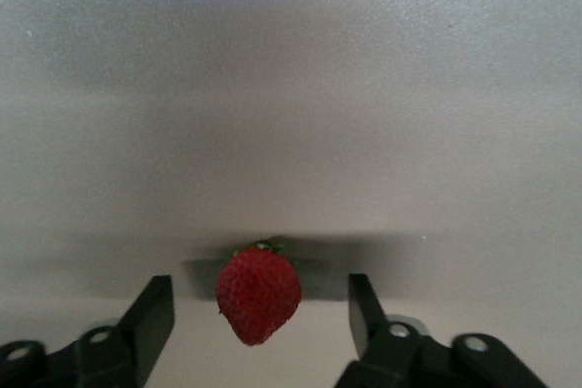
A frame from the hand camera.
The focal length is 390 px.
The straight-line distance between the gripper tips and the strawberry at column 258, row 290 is 32 millimeters.
